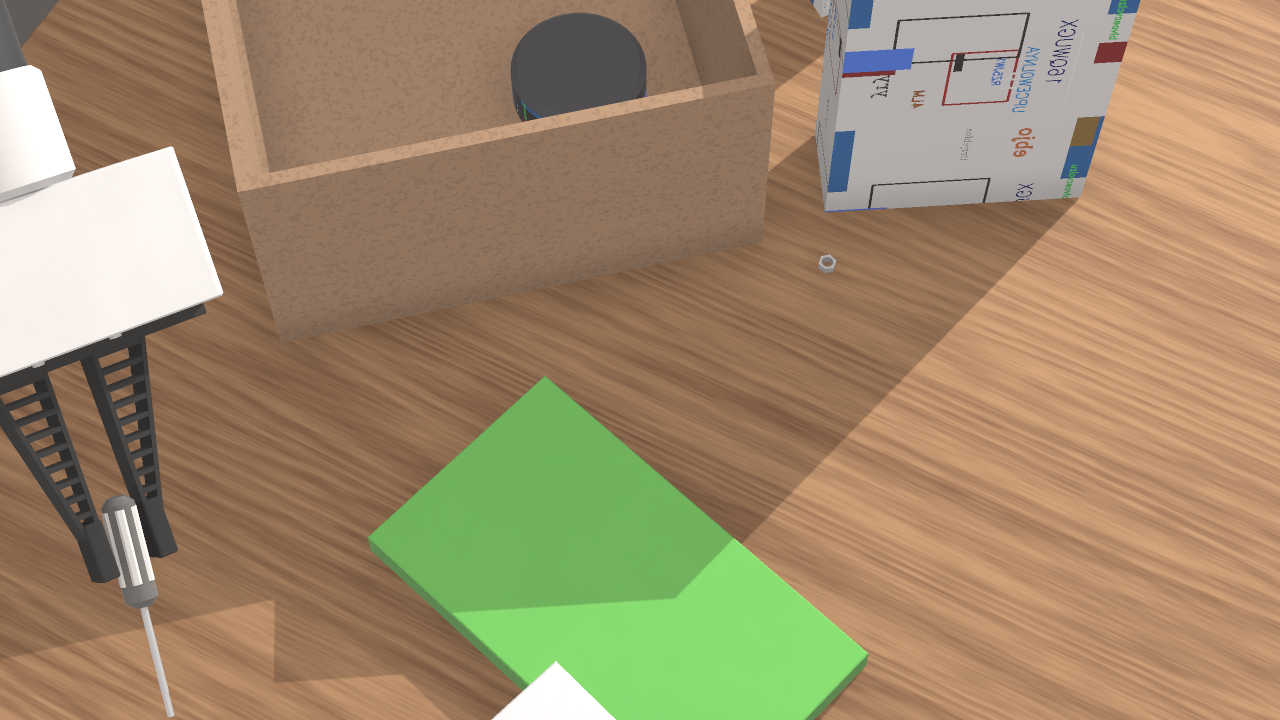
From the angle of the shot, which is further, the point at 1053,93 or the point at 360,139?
the point at 360,139

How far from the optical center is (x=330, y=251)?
1.334 meters

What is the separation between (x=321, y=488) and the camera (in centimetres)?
136.4

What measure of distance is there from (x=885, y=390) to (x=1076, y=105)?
201 millimetres

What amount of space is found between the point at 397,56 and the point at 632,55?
0.516 ft

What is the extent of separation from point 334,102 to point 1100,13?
49.2 cm

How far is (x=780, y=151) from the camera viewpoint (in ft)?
4.835

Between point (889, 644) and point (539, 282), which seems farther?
point (539, 282)

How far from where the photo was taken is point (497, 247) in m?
1.373

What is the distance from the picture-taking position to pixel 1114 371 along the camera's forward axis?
139.9 centimetres

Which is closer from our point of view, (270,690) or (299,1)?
(270,690)

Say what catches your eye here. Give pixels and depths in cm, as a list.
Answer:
- can (576, 66): 145.9 cm

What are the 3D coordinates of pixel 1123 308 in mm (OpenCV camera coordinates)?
(293, -31, 1420)

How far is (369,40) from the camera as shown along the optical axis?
151.1 centimetres

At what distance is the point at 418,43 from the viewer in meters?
1.510

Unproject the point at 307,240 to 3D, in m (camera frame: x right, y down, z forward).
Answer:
(-0.187, -0.067, 1.318)

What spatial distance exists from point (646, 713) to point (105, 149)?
20.15 inches

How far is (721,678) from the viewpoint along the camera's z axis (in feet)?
4.220
